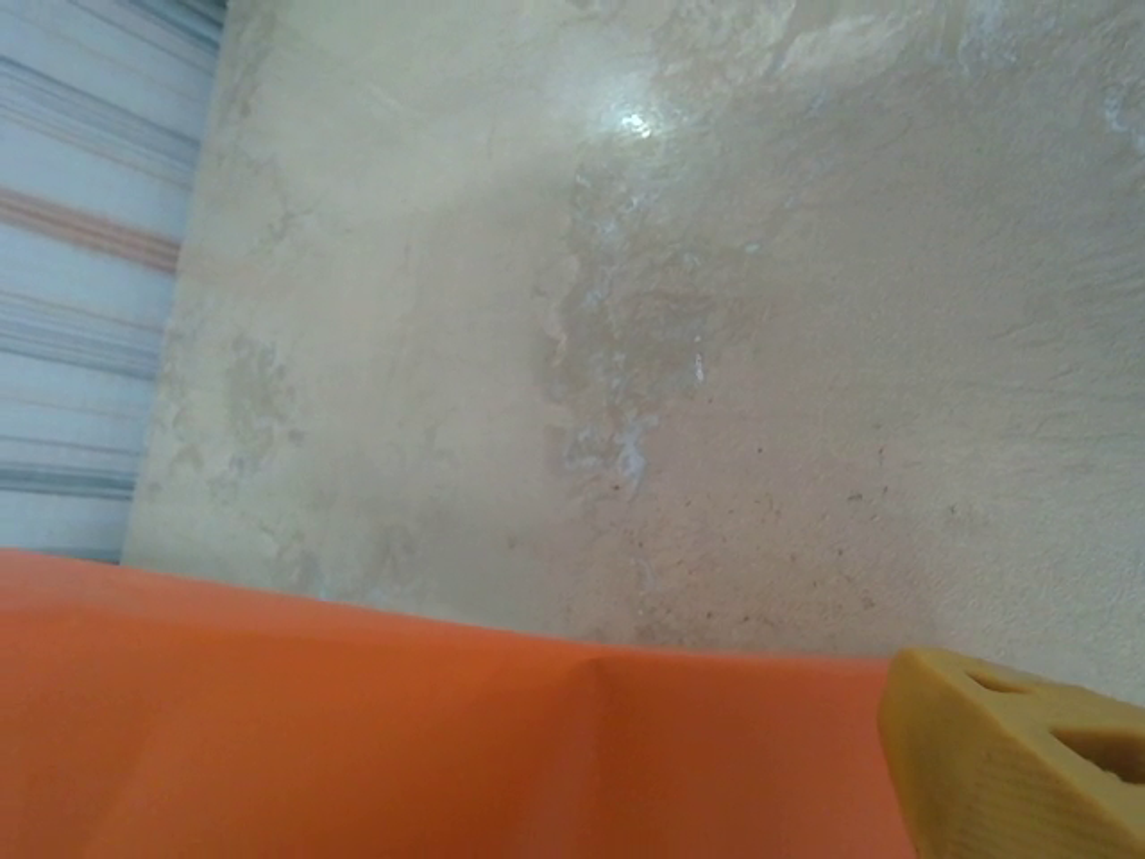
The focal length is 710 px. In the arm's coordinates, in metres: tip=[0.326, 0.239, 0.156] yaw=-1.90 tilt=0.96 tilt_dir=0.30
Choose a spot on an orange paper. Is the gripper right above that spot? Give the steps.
Orange paper: at (737, 773)
Spot straight below the gripper: (900, 641)
Error right in the picture ≈ -0.041 m
Error up in the picture ≈ -0.036 m
Picture right, in the arm's axes = (cos(yaw), sin(yaw)) = (cos(-1.90), sin(-1.90)) = (-0.323, -0.946)
Picture up, in the arm's axes = (-sin(yaw), cos(yaw)) = (0.946, -0.323)
Move = error right × picture right + error up × picture up = -0.041 × (-0.323, -0.946) + (-0.036) × (0.946, -0.323) = (-0.021, 0.050) m
Target = tip + move = (0.326, 0.239) + (-0.021, 0.050) = (0.305, 0.289) m
Distance to move = √((-0.021)² + 0.050²) = 0.054 m
Lined up (within 0.02 m)? 0.054 ≥ 0.02, so no
